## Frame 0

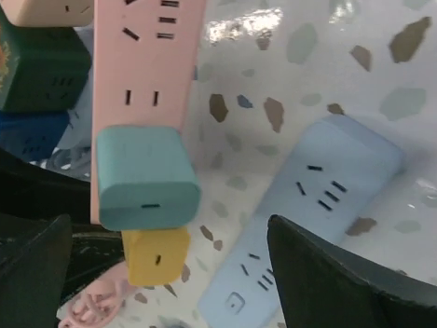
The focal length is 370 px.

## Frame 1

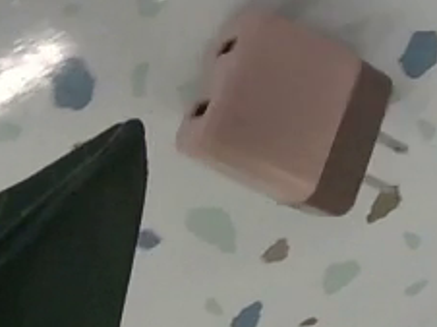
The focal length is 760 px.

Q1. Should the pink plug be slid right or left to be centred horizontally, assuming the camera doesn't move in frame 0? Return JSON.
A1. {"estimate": "right"}

